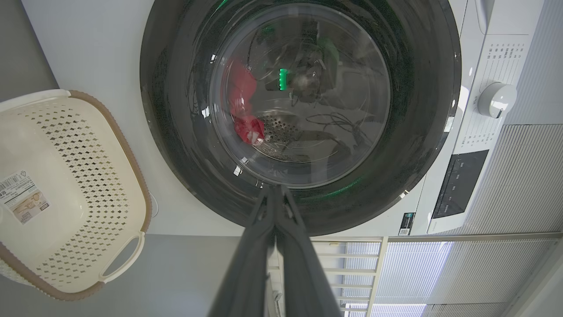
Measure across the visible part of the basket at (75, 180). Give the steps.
Real span ≈ 28.8 cm
Edge pixels: (75, 91), (75, 300)
Span in pixels = 300 - 91 = 209 px
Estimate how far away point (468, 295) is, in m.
1.663
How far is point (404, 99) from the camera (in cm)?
30.6
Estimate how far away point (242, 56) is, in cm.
34.2
